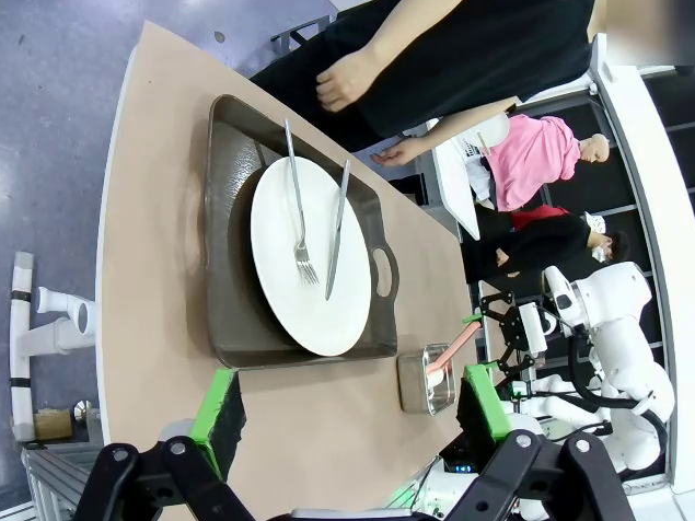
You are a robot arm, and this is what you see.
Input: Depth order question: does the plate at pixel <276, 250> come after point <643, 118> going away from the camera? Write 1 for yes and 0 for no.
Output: 0
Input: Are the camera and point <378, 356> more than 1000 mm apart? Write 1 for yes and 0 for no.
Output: 0
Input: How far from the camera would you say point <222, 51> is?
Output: Approximately 1562 mm.
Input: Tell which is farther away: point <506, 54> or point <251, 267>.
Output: Point <506, 54>.
